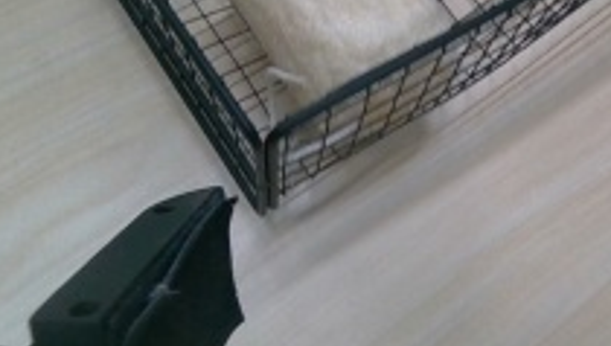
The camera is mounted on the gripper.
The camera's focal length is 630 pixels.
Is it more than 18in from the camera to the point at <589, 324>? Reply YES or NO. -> NO
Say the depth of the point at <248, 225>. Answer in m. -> 0.229m
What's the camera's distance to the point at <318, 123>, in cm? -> 19.9cm
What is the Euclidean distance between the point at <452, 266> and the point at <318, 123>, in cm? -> 7.6cm
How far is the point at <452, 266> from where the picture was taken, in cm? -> 22.7cm
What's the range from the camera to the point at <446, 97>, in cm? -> 24.0cm
